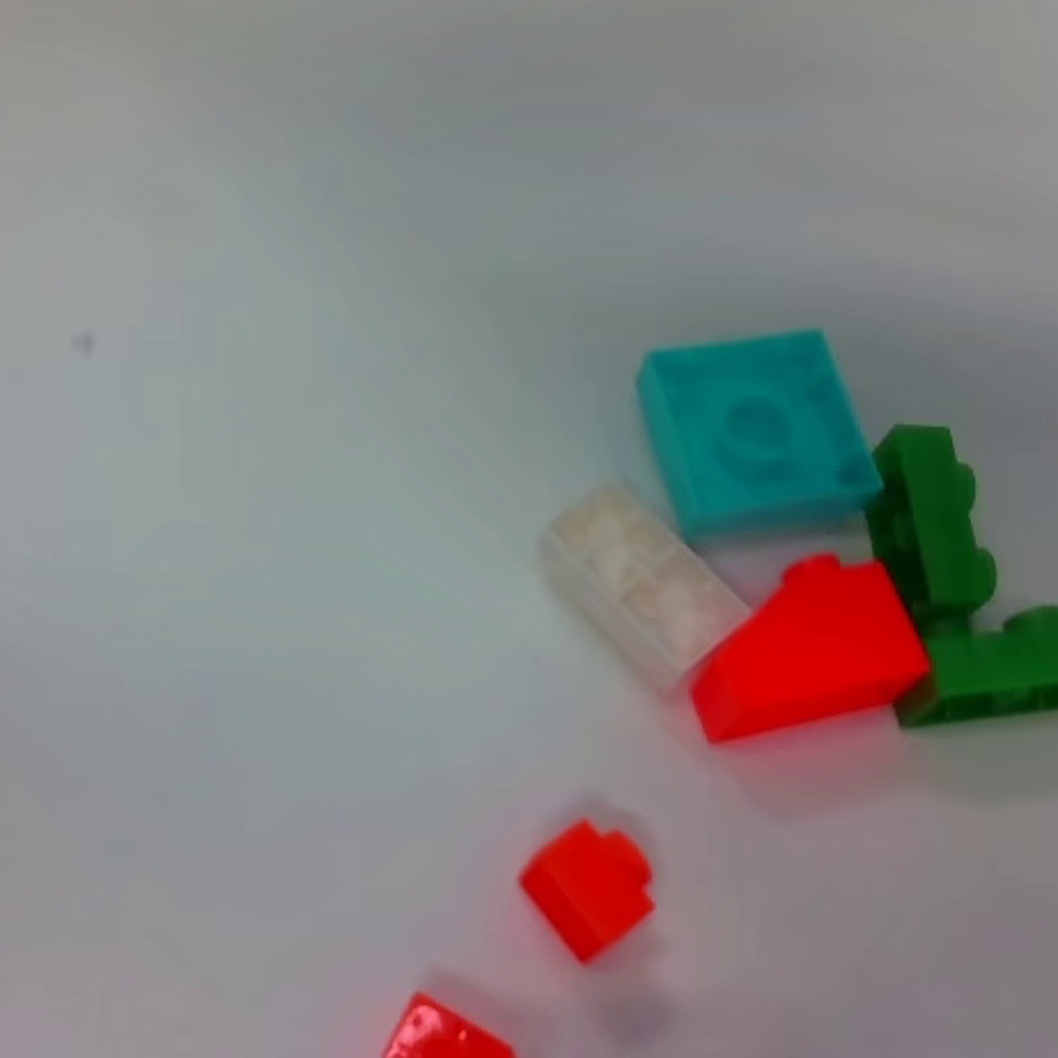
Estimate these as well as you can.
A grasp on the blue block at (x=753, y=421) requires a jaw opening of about 34 mm.
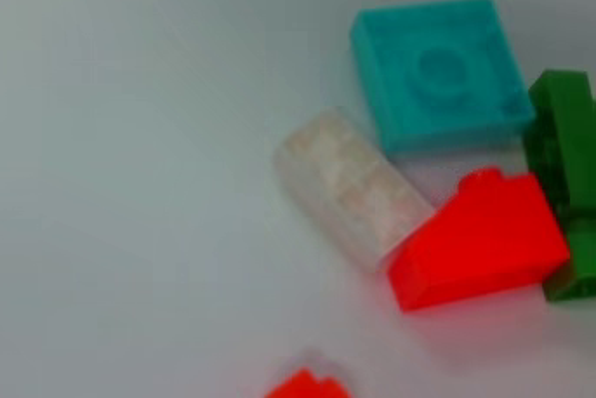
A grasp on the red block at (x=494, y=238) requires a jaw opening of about 32 mm.
